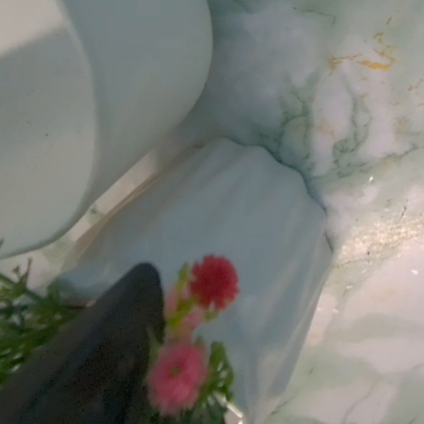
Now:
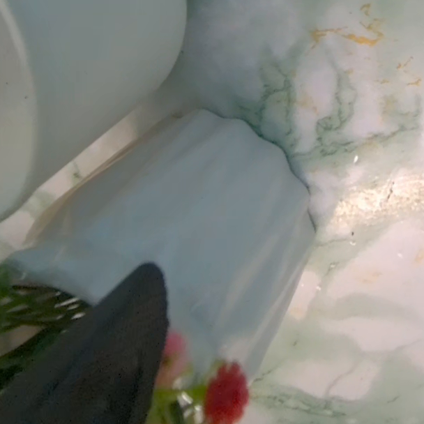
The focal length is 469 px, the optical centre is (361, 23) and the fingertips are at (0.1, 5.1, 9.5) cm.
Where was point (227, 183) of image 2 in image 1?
[251, 206]
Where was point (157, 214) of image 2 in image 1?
[194, 233]
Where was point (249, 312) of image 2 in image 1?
[279, 328]
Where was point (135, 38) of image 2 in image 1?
[172, 68]
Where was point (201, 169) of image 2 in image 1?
[230, 191]
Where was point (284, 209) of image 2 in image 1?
[304, 231]
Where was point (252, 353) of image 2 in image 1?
[280, 370]
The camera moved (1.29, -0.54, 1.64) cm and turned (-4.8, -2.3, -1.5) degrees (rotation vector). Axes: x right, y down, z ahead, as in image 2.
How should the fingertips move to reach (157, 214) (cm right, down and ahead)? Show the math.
Match in image 1: (194, 233)
Lens distortion: small
Without the rotation = (194, 233) rotated by (4.8, 2.3, 1.5) degrees = (215, 181)
Shift in x = 215 − 157 = 58 px
Pixels from centre = 215 − 361 = -146 px
Depth = (focal length × move right − pixels from centre × move ahead) / shift = (469 × 1.29 − (-146) × 1.64) / 58 = (605.01 − (-239.44)) / 58 = 844.45 / 58 = 14.6 cm
Right of the camera ≈ -6.4 cm
Down from the camera ≈ 5.6 cm
From the fingertips = (right, down, depth) − fingertips = (-6.4, 5.6, 14.6) − (0.1, 5.1, 9.5) = (-6.5, 0.5, 5.1) cm
Is that point where the fingertips would close? no
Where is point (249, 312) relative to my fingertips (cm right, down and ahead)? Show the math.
Match in image 1: (279, 328)
Lens distortion: small
Without the rotation = (279, 328) rotated by (4.8, 2.3, 1.5) degrees = (295, 271)
Shift in x = 295 − 249 = 46 px
Pixels from centre = 295 − 361 = -66 px
Depth = (focal length × move right − pixels from centre × move ahead) / shift = (469 × 1.29 − (-66) × 1.64) / 46 = (605.01 − (-108.24)) / 46 = 713.25 / 46 = 15.5 cm
Right of the camera ≈ -3.7 cm
Down from the camera ≈ 8.9 cm
From the fingertips = (right, down, depth) − fingertips = (-3.7, 8.9, 15.5) − (0.1, 5.1, 9.5) = (-3.8, 3.8, 6.0) cm
Is that point where the fingertips would close? no
